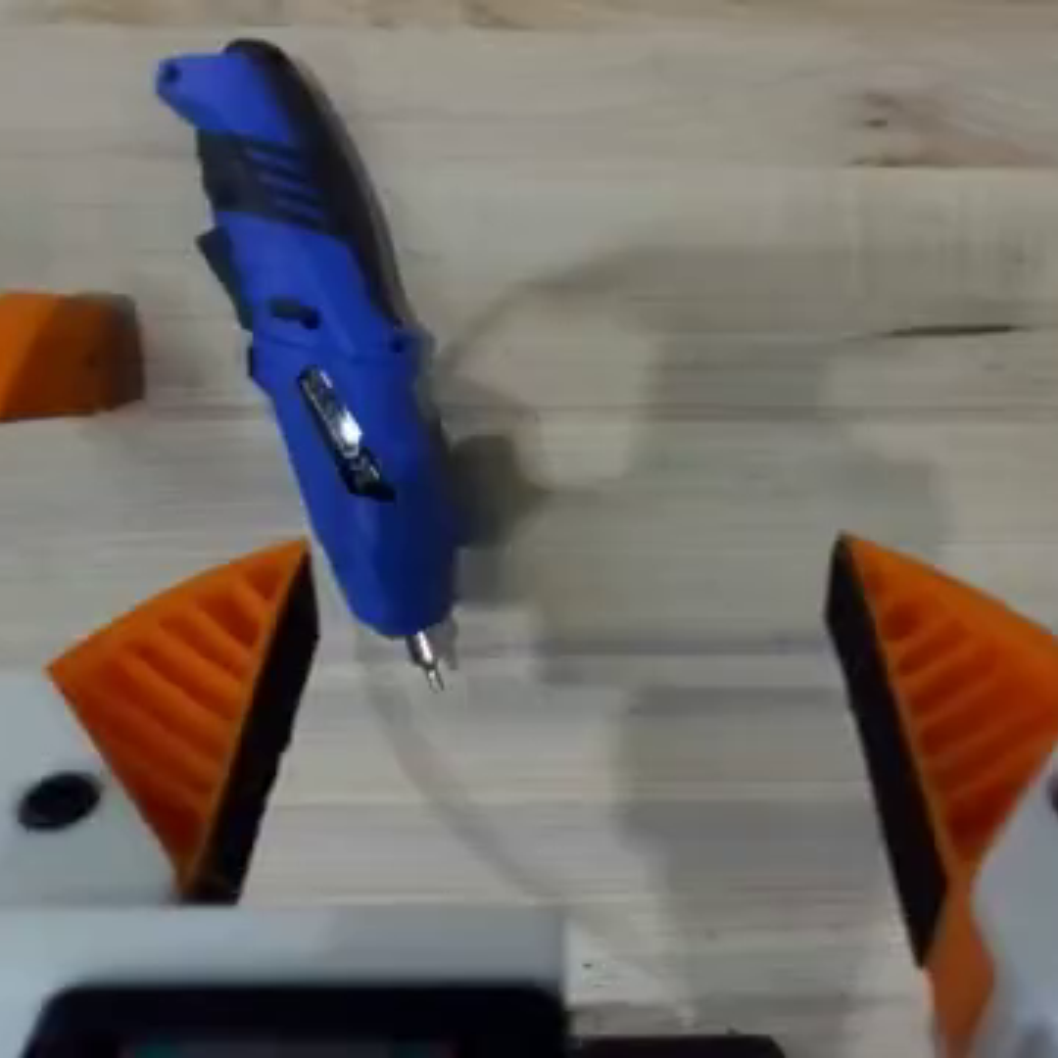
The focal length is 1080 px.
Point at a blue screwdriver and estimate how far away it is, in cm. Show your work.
Pixel: (295, 251)
Endpoints: (266, 390), (416, 329)
Span in the image = √((416 - 266)² + (390 - 329)²) = 162 px
Real span ≈ 5.3 cm
Distance = focal length × real span / span in the image = 1080 × 5.3 / 162 = 35.3 cm
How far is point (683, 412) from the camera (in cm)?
39.4
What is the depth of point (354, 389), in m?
0.349
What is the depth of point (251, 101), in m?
0.341
